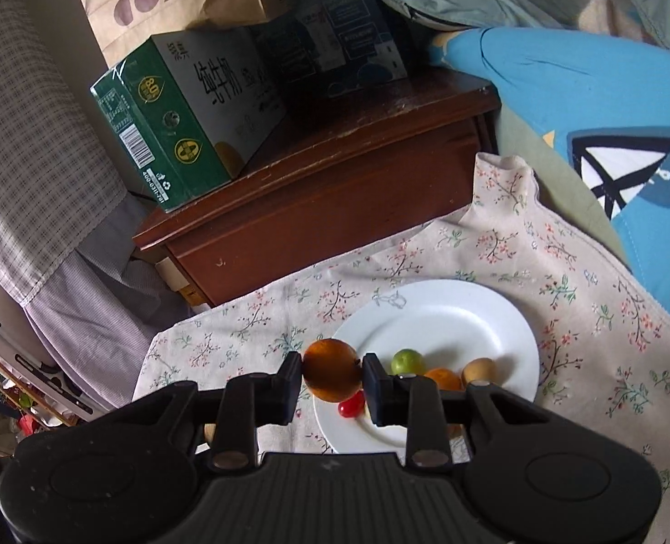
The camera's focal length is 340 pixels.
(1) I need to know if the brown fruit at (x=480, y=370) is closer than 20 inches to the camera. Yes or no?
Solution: yes
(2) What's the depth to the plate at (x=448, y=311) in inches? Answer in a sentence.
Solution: Seen from the camera, the plate at (x=448, y=311) lies at a depth of 12.8 inches.
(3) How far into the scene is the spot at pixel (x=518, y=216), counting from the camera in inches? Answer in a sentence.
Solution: The scene depth at the spot at pixel (x=518, y=216) is 13.7 inches.
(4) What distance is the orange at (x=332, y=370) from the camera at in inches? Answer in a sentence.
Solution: Relative to the camera, the orange at (x=332, y=370) sits at a depth of 5.3 inches.
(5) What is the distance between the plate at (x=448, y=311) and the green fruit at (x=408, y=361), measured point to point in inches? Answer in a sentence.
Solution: The distance separating the plate at (x=448, y=311) and the green fruit at (x=408, y=361) is roughly 3.2 inches.
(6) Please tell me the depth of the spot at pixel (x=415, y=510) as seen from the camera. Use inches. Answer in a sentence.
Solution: Measured from the camera, the spot at pixel (x=415, y=510) is 1.7 inches away.
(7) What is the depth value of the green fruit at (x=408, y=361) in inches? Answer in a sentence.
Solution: The estimated depth of the green fruit at (x=408, y=361) from the camera is 10.7 inches.
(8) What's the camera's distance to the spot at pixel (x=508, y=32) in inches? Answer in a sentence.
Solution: Along the camera's viewing axis, the spot at pixel (x=508, y=32) is 9.3 inches out.
